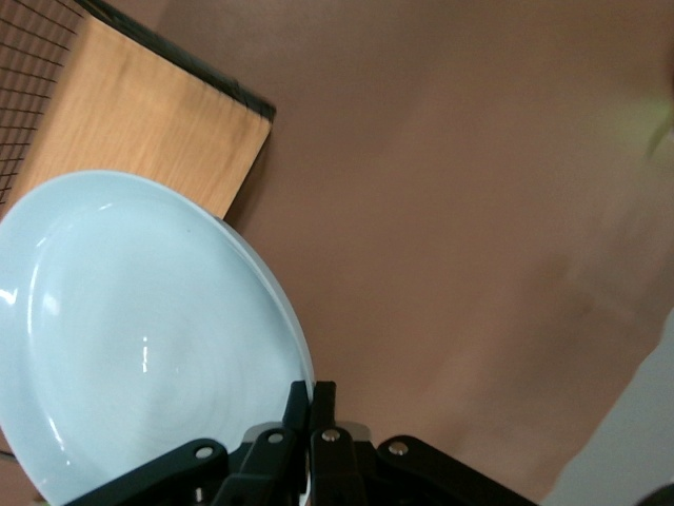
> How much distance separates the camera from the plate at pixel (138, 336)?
7.2 inches
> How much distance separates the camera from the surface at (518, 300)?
24.5 inches
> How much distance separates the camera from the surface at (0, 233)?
6.6 inches
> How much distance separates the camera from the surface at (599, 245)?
24.5 inches
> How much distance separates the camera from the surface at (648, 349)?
27.5 inches
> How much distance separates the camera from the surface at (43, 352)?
7.6 inches
